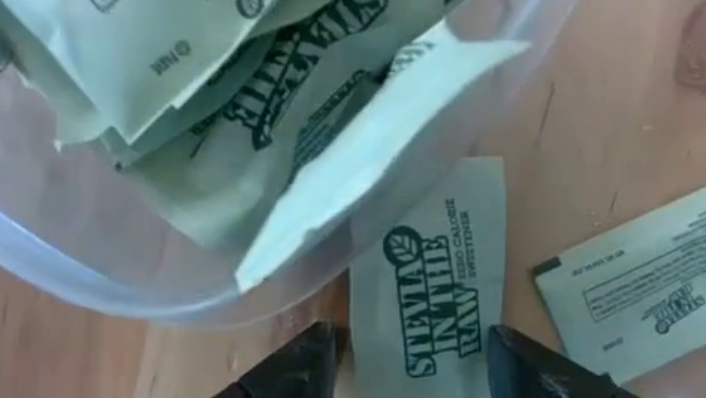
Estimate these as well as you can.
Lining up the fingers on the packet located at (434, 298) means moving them 0.003 metres to the right and 0.012 metres up.
